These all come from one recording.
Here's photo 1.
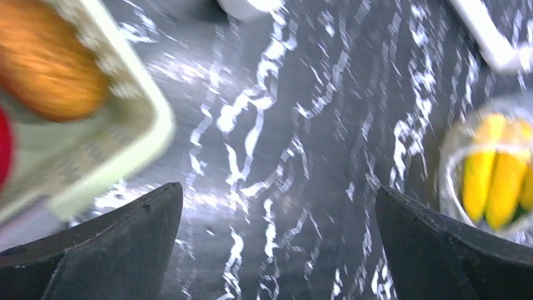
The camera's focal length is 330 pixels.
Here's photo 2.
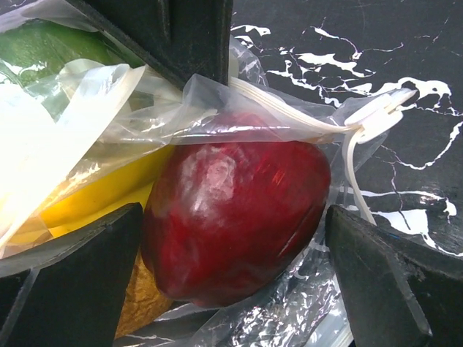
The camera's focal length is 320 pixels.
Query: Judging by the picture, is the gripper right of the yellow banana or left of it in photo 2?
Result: Right
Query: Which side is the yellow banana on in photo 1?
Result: Right
